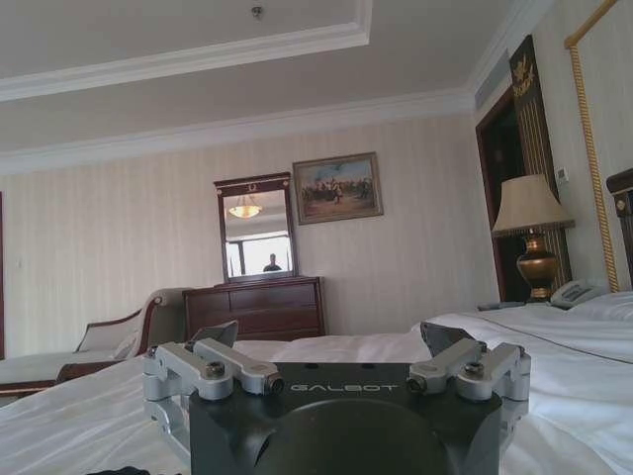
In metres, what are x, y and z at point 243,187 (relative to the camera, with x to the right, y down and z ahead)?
(-0.643, -0.492, 3.612)

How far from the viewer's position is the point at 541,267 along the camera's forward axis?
6.900 ft

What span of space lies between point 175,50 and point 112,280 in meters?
2.21

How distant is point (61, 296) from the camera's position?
12.262 ft

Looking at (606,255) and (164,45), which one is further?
(164,45)

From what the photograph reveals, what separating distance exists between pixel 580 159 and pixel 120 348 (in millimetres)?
3341

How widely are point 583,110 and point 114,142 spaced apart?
151.18 inches

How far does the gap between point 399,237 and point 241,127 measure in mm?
1830

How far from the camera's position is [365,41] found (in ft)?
8.83

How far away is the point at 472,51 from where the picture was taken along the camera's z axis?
9.750ft

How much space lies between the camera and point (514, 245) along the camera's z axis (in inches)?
126.33

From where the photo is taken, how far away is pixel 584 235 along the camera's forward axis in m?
2.07

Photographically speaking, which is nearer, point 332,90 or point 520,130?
point 520,130

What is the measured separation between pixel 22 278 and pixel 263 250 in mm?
2438

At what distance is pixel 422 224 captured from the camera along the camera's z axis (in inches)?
137.68

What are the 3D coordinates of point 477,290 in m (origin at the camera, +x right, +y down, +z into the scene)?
(1.442, 0.440, 3.396)

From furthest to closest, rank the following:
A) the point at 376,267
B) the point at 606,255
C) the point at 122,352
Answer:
the point at 376,267
the point at 122,352
the point at 606,255

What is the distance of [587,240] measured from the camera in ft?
6.73

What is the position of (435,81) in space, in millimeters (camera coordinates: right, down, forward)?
(1073, -1390, 3378)

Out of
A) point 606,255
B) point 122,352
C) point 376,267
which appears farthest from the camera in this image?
point 376,267

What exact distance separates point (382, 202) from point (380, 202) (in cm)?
1.9

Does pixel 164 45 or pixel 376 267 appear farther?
pixel 376 267

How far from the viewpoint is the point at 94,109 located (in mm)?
3204
